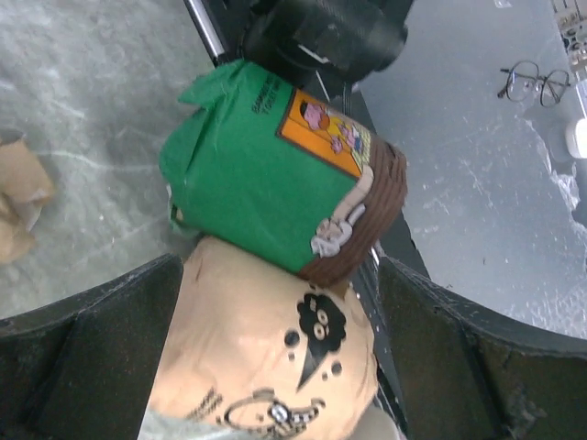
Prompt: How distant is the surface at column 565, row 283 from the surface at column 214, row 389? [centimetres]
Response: 51 cm.

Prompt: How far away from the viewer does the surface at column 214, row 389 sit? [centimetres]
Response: 19 cm.

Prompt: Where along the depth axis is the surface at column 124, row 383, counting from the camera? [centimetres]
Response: 10 cm.

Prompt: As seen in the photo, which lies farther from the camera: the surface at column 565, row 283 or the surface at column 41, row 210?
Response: The surface at column 565, row 283.

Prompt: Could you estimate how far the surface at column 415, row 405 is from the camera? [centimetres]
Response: 10 cm.

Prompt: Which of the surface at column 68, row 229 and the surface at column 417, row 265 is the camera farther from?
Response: The surface at column 417, row 265.

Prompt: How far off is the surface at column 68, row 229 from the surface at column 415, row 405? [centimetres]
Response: 24 cm.

